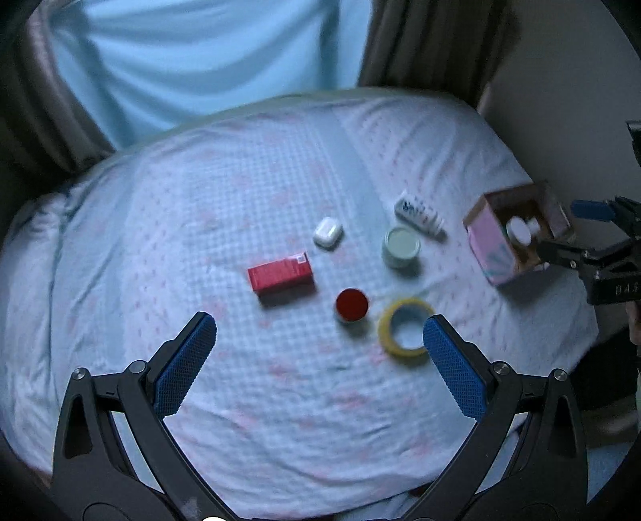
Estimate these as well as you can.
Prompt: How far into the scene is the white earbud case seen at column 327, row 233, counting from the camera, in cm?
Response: The white earbud case seen at column 327, row 233 sits about 45.0 cm away.

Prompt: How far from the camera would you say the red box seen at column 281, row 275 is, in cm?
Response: I'd say 39.0 cm.

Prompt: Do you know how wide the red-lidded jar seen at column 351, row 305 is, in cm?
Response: 5.4 cm, roughly.

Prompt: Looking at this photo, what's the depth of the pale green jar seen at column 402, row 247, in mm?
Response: Looks like 420 mm.

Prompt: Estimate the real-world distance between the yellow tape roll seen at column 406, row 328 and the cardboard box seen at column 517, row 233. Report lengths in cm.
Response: Straight line: 32.7 cm.

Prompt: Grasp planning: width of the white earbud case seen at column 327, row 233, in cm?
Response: The white earbud case seen at column 327, row 233: about 5.0 cm.

